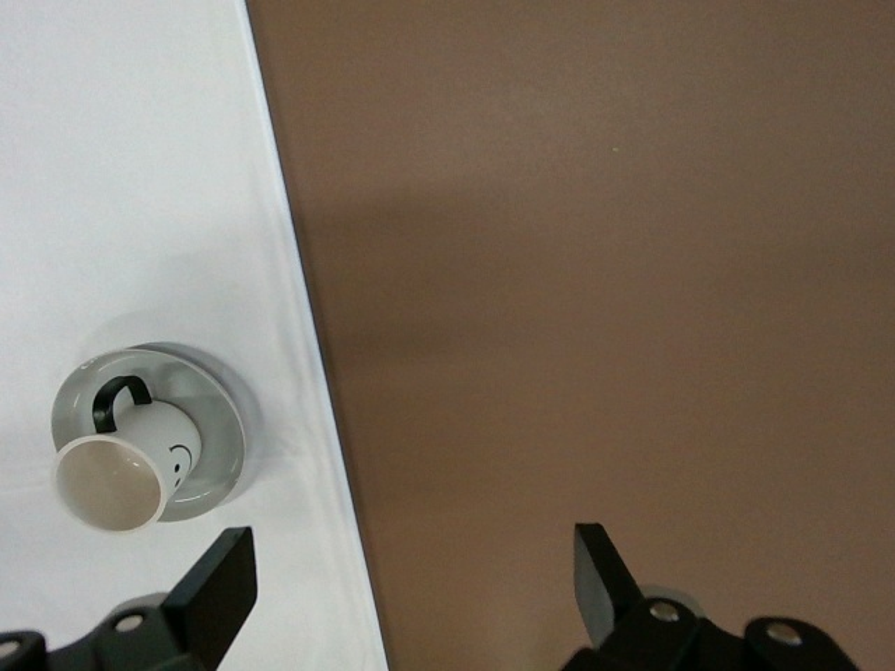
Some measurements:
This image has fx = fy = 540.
Is the cup narrower than 6cm or not?
(A) No
(B) Yes
-> A
What should the robot do to move the gray plate at (175,380) to where the black handle at (104,422) is? Give the distances along the camera's left/right, up/down and forward/back.
(A) 3cm left / 3cm down / 7cm back
(B) 3cm right / 3cm down / 7cm back
(C) 3cm right / 3cm up / 7cm back
(D) 3cm left / 3cm up / 7cm back
-> A
To move the gray plate at (175,380) onto the spot where the cup at (116,475) is, which way and how far in camera left/right, up/down and forward/back?
(A) 4cm left / 8cm up / 3cm back
(B) 4cm right / 8cm down / 3cm back
(C) 4cm left / 8cm down / 3cm back
(D) 4cm right / 8cm up / 3cm back
-> C
